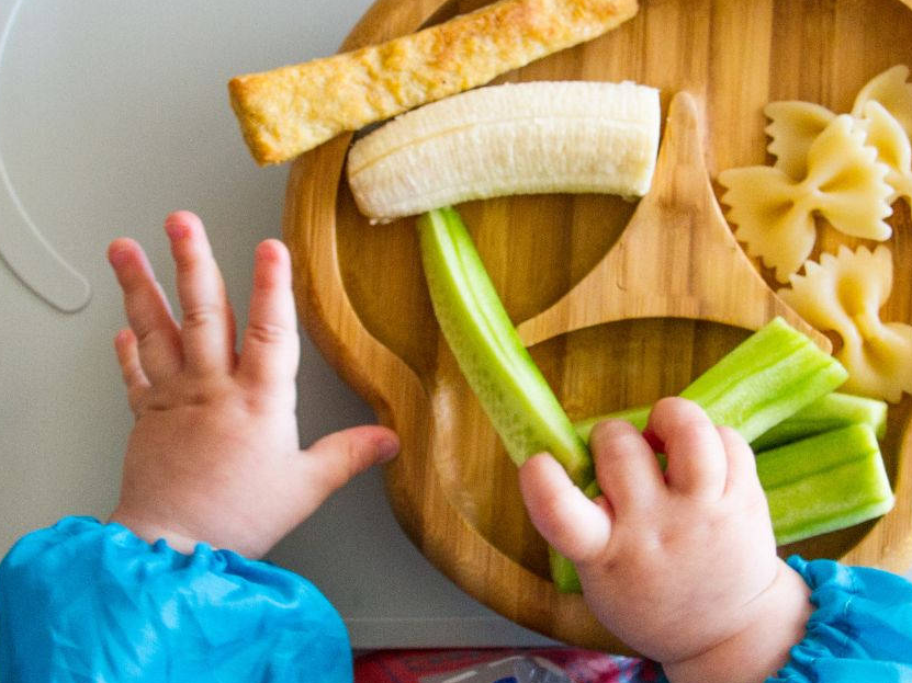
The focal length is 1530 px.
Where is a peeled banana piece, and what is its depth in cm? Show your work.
Position in the image: (508, 146)
Edges: (345, 171), (656, 125)
Apparent span = √((656 - 345)² + (171 - 125)²) = 314 px
Real span ≈ 7.6 cm
Depth = focal length × real span / apparent span = 1530 × 7.6 / 314 = 37.0 cm
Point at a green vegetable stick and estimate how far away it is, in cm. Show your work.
Position in the image: (494, 348)
Edges: (423, 215), (578, 482)
Apparent span = √((578 - 423)² + (482 - 215)²) = 309 px
Real span ≈ 7.4 cm
Depth = focal length × real span / apparent span = 1530 × 7.4 / 309 = 36.6 cm
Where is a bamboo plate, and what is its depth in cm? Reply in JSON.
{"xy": [677, 239], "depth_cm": 37.7}
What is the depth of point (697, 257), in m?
0.376
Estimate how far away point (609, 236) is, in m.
0.386
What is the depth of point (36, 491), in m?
0.401
